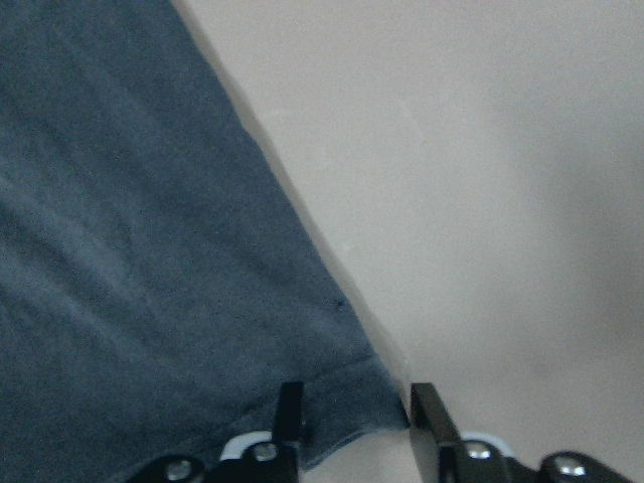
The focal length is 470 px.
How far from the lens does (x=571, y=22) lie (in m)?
0.16

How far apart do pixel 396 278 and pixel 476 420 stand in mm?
52

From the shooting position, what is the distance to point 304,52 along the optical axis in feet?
0.54

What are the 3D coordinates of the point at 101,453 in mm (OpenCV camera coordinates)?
(-72, 69, 150)

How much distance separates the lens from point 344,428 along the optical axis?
0.488 feet

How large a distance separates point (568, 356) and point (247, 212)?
116 millimetres

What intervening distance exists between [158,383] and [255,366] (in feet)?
0.10

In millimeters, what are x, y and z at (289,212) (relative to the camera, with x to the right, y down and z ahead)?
(-12, -9, 159)

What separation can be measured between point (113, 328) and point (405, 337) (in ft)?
0.32

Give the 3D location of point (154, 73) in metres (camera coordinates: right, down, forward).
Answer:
(-0.060, -0.059, 0.166)

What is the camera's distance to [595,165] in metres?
0.16

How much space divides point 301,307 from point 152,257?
53 mm

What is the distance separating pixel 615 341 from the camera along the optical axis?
5.96 inches

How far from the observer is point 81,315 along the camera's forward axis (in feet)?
0.50

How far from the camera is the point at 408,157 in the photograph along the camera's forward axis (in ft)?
0.53

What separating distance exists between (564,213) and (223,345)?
0.400 ft

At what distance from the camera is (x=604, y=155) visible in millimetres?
158

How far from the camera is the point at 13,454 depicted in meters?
0.15
